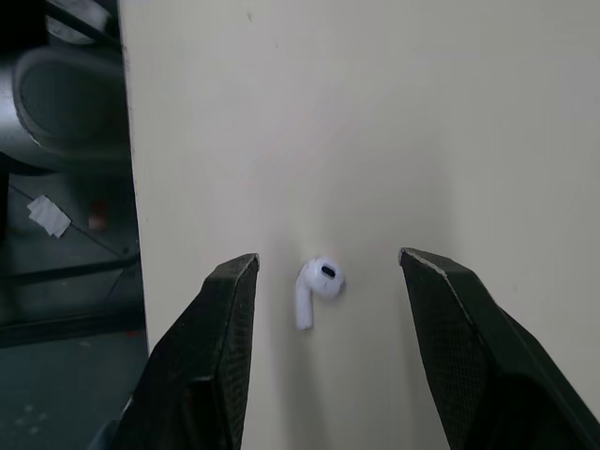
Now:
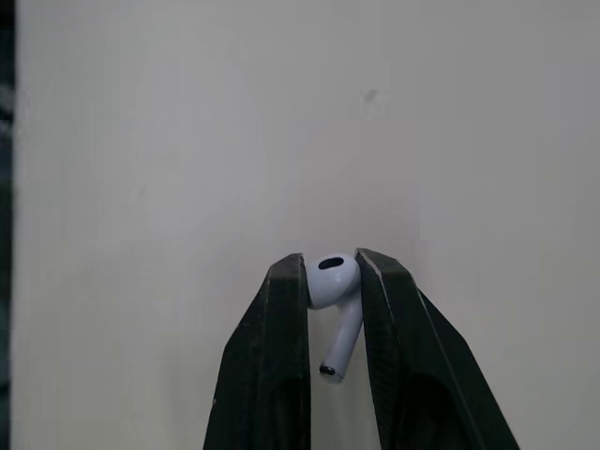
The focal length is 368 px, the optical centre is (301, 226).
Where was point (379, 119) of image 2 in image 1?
out of view
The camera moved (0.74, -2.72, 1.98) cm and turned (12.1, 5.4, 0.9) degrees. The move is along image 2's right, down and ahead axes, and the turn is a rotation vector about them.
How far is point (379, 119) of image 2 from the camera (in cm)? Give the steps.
Same point in image 1: out of view, so can't triangulate
Depth by eye ≈ 13.8 cm
